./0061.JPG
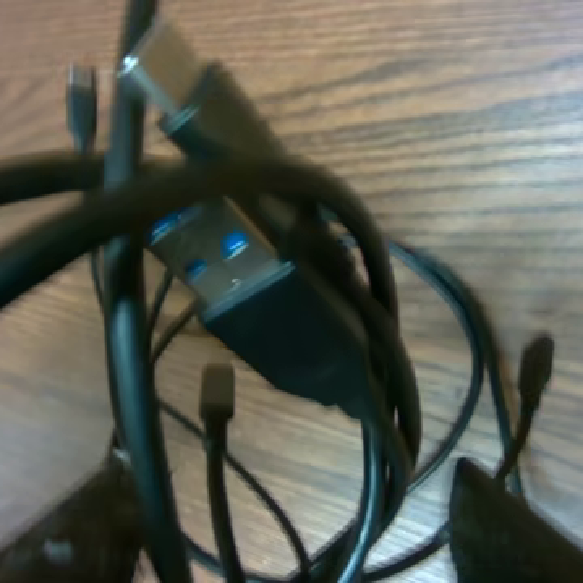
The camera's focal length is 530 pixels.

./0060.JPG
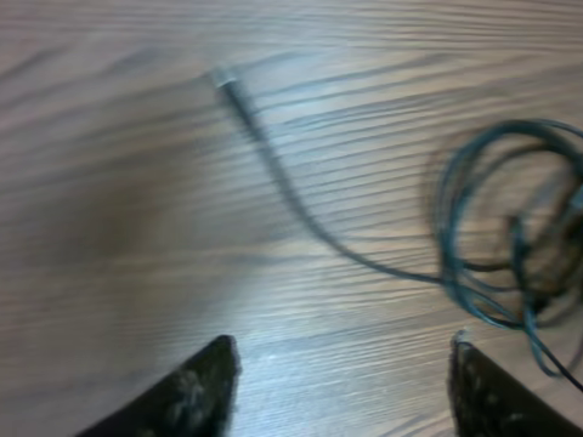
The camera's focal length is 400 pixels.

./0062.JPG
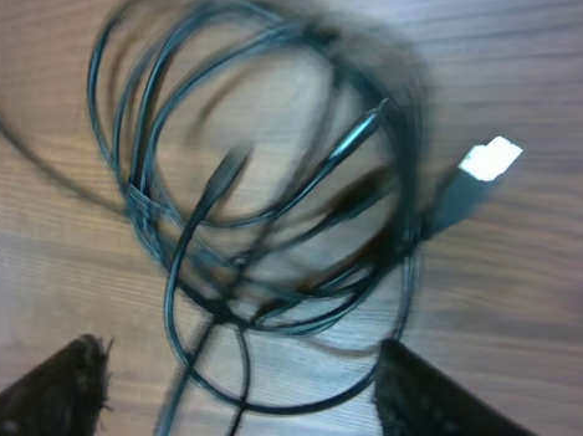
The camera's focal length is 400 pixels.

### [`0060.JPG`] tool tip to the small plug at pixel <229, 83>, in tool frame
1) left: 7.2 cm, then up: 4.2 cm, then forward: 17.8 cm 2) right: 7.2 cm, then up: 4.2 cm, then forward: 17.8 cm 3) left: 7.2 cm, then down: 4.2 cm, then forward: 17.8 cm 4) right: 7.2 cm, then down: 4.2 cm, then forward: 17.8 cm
1

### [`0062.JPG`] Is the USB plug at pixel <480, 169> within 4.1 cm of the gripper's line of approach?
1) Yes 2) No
2

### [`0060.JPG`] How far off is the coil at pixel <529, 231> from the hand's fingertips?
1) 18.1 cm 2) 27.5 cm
2

